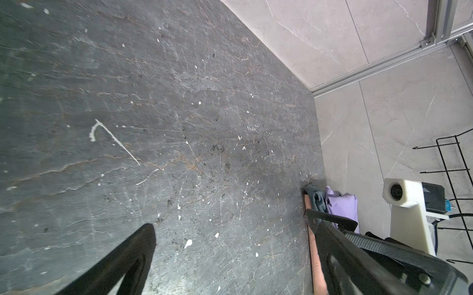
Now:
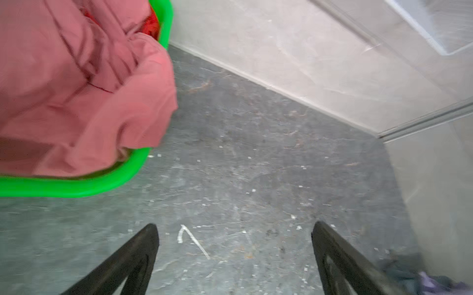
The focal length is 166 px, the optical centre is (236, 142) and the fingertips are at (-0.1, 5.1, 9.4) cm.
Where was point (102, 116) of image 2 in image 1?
out of view
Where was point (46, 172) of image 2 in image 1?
out of view
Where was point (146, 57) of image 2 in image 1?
out of view
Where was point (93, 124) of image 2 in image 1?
out of view
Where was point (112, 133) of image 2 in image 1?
out of view
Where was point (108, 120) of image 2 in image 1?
out of view
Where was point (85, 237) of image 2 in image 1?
out of view
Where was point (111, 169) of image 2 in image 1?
out of view
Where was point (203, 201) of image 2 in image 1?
[131, 98]
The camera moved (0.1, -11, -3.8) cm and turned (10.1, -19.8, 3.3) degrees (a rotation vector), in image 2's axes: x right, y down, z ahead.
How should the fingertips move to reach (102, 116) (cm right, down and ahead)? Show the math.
Match in image 1: out of view, so can't triangulate
Depth by eye ≈ 19.6 cm
Right of the camera ≈ -15.9 cm
Down from the camera ≈ -2.9 cm
From the fingertips = (right, down, depth) - fingertips = (-15.9, -2.9, 19.6) - (-0.1, 5.1, 9.4) = (-15.8, -8.0, 10.2) cm
Between the fingers? no
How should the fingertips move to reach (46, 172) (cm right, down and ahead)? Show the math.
Match in image 1: out of view, so can't triangulate
Depth by eye ≈ 17.0 cm
Right of the camera ≈ -19.5 cm
Down from the camera ≈ 2.9 cm
From the fingertips = (right, down, depth) - fingertips = (-19.5, 2.9, 17.0) - (-0.1, 5.1, 9.4) = (-19.4, -2.2, 7.6) cm
Between the fingers? no
